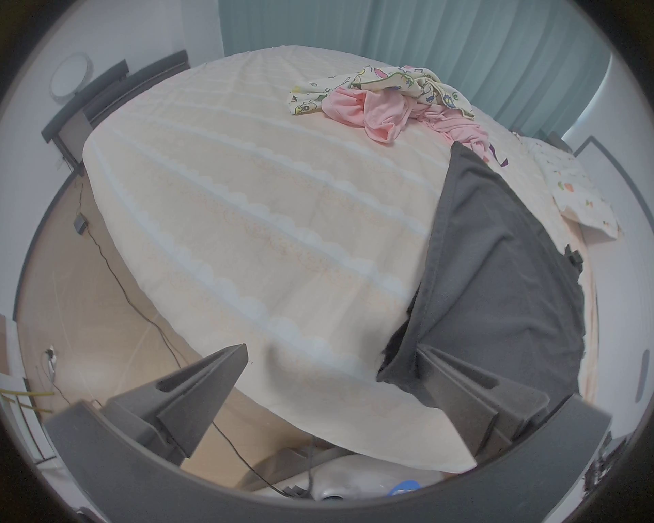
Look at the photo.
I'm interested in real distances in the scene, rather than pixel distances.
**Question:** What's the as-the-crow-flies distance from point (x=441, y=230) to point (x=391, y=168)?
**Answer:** 10.6 centimeters

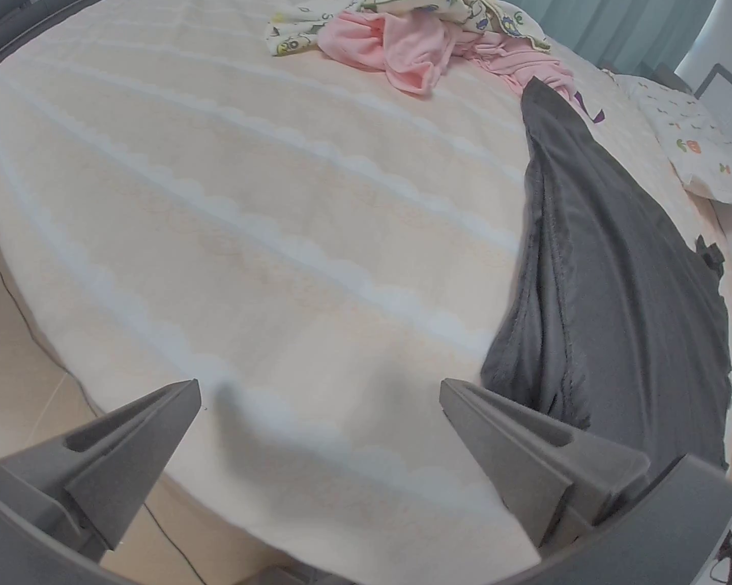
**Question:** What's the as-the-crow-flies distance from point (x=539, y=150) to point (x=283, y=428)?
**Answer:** 30.1 centimeters

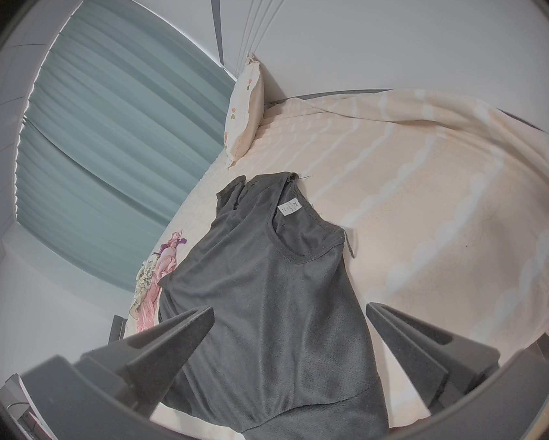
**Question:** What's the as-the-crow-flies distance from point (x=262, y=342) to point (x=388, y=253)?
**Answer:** 15.9 centimeters

